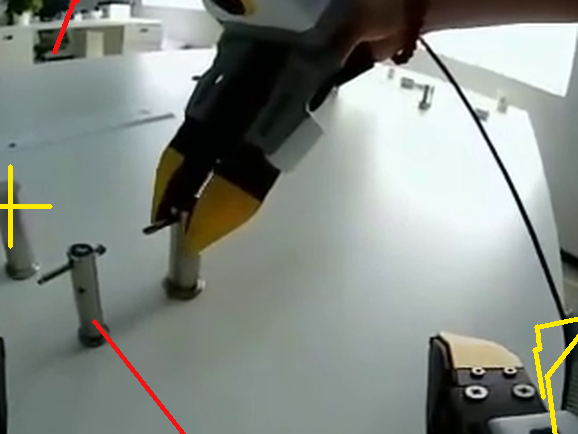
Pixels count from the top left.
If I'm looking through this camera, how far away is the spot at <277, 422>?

17 centimetres

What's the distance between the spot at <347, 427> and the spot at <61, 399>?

14 centimetres

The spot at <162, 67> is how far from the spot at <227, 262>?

80 centimetres

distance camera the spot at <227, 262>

27 centimetres

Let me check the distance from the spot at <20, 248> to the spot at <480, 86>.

250 centimetres

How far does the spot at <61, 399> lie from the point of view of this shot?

15 centimetres

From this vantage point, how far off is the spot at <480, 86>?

210 centimetres

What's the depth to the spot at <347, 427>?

18 centimetres

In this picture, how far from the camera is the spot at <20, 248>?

20 centimetres

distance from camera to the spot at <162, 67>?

89 centimetres

